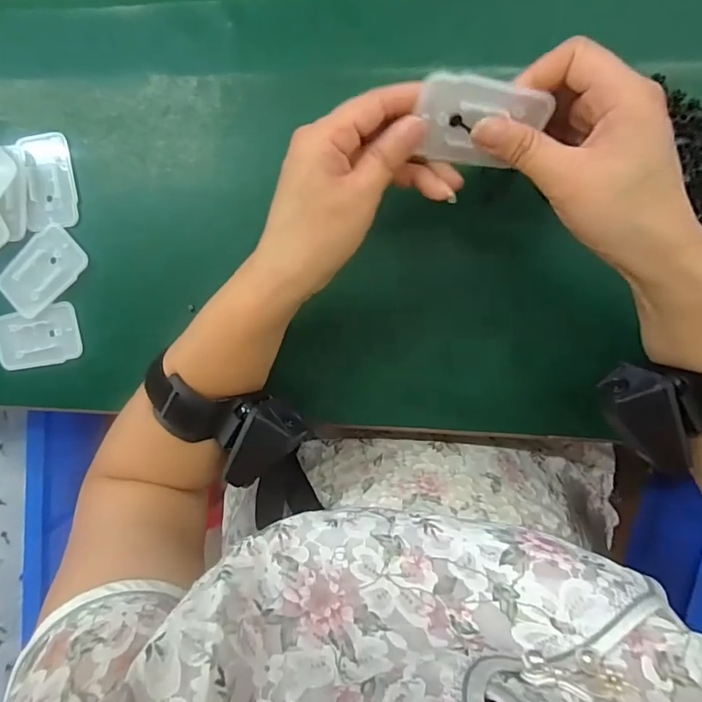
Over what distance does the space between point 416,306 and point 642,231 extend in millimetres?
161

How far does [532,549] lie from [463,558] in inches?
1.38

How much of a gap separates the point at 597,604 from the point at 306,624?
13.1 cm

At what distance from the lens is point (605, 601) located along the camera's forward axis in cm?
24.5

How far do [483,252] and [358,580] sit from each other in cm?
22.4

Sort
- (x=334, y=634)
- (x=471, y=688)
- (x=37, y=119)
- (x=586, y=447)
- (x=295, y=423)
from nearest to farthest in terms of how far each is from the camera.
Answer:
(x=471, y=688)
(x=334, y=634)
(x=295, y=423)
(x=37, y=119)
(x=586, y=447)

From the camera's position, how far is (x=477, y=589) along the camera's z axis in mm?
259

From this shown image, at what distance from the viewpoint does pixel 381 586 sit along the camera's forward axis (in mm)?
251

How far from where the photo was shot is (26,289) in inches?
13.23

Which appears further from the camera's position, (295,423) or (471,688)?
(295,423)

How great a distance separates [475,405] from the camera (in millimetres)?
383

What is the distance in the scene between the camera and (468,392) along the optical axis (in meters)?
0.382

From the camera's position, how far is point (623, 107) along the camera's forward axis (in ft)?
0.747

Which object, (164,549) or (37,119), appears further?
(37,119)

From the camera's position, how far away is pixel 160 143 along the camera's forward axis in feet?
1.081

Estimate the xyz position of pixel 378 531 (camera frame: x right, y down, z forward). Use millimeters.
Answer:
(13, 95, 273)

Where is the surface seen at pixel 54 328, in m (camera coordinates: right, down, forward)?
(-0.224, -0.017, 0.346)

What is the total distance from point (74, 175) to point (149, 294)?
4.10 inches

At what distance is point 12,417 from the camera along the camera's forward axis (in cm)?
56.9

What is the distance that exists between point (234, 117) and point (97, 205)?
0.119 m

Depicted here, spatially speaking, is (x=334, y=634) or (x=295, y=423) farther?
(x=295, y=423)

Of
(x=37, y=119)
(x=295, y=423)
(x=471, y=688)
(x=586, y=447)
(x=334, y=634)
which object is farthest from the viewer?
(x=586, y=447)

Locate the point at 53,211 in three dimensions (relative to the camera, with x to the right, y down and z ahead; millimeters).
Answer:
(-220, -103, 333)
